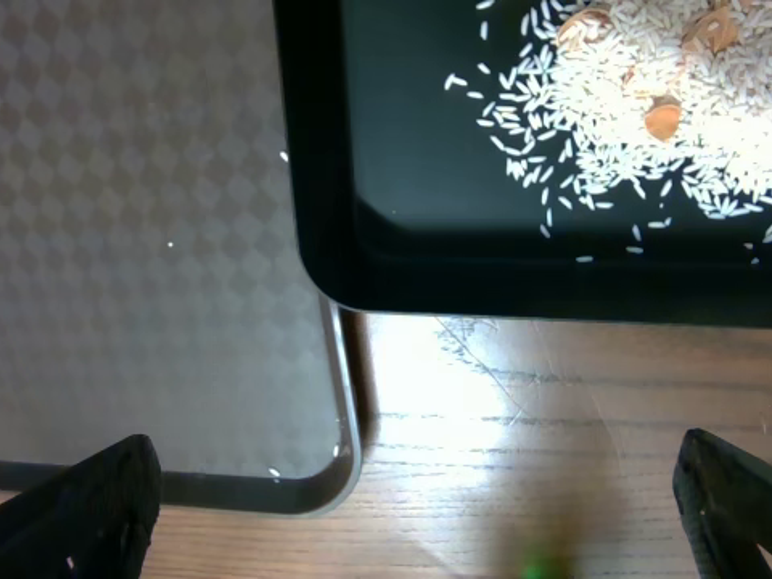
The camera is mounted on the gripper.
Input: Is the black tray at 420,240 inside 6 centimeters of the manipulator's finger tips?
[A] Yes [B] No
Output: B
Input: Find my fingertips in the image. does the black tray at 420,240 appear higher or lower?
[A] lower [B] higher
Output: B
